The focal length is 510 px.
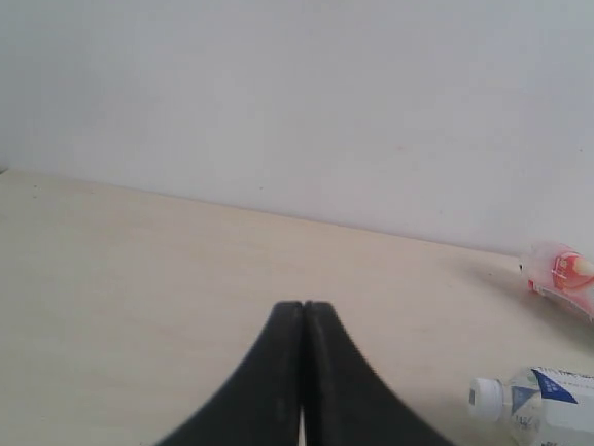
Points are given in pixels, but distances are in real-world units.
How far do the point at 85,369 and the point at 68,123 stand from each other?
1.238 ft

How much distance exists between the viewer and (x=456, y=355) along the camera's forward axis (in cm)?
49.4

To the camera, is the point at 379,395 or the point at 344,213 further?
the point at 344,213

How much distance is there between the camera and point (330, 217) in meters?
0.71

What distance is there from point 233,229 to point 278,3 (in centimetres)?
27.7

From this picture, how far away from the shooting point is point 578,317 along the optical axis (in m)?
0.60

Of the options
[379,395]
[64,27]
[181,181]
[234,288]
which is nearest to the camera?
[379,395]

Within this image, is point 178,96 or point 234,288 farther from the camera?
point 178,96

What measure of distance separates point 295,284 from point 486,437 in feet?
0.77

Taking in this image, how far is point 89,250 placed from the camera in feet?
1.82

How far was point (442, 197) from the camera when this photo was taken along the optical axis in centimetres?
69.2

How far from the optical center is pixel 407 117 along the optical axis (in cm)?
63.6

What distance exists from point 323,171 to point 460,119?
0.610 ft

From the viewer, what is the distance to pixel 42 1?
585 millimetres

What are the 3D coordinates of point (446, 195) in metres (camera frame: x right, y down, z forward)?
(0.204, -0.038, 0.690)

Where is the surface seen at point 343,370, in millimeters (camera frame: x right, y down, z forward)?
(8, 25, 86)

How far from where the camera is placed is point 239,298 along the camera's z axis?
51.9 cm

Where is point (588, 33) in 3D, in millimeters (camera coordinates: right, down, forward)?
(334, -217, 576)

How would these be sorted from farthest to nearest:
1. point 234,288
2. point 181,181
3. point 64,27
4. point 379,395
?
point 181,181
point 64,27
point 234,288
point 379,395

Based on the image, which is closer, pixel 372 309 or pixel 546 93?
pixel 372 309

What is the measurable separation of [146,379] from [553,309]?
1.531ft

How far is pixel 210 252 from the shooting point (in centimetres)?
58.9

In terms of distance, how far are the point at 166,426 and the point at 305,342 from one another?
0.31 metres
